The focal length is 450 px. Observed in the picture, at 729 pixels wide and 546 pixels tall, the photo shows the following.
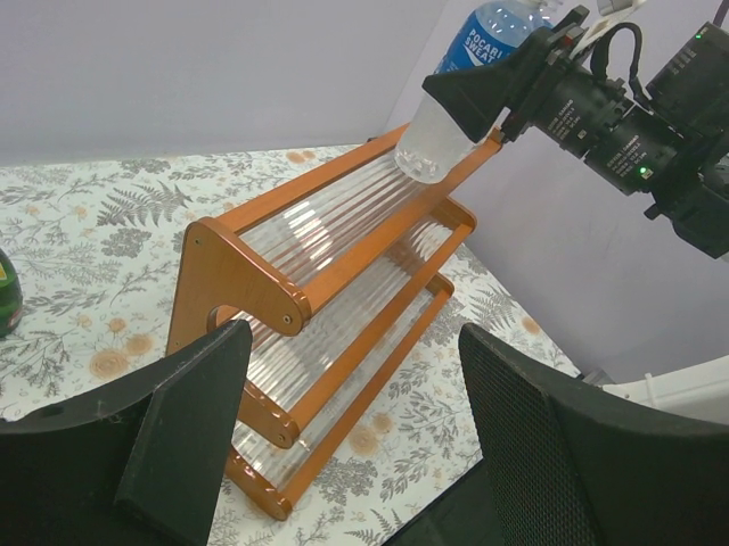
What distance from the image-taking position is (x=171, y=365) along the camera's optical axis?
0.102 meters

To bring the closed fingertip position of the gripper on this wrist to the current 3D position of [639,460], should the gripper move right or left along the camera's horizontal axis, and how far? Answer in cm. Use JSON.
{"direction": "right", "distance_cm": 3.6}

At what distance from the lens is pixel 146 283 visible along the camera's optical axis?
61.3cm

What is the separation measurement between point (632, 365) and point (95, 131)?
1.021m

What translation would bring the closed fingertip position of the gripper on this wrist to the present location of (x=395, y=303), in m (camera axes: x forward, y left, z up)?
(0.391, -0.050, -0.013)

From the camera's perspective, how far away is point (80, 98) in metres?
0.669

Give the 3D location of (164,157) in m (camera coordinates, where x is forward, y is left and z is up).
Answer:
(0.805, 0.346, 0.217)

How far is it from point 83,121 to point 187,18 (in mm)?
228

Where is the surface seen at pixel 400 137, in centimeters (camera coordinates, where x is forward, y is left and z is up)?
(53.3, -5.4, 16.7)

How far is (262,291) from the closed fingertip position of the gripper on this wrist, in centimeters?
16.4

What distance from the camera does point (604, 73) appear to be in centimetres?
34.4

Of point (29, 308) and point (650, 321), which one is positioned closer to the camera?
point (29, 308)

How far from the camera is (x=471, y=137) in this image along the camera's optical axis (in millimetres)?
403

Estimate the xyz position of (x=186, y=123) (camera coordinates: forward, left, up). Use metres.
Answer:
(0.804, 0.307, 0.279)

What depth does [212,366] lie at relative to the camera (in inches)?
4.48

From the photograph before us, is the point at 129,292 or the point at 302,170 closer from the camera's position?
the point at 129,292

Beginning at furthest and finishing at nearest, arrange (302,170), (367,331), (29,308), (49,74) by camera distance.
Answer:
(302,170)
(49,74)
(29,308)
(367,331)

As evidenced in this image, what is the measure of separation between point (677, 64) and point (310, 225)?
295 millimetres

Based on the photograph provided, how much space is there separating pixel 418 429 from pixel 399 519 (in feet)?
0.414

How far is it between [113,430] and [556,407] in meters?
0.074

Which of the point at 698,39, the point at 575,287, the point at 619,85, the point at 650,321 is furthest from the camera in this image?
the point at 575,287

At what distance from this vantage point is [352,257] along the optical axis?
1.182ft

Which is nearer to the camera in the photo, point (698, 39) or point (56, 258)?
point (698, 39)

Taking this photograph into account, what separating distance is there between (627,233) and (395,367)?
480 mm

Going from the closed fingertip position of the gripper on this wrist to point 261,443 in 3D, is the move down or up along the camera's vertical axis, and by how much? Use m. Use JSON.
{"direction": "down", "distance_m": 0.180}

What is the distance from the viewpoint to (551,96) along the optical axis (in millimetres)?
353

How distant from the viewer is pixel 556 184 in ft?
2.782
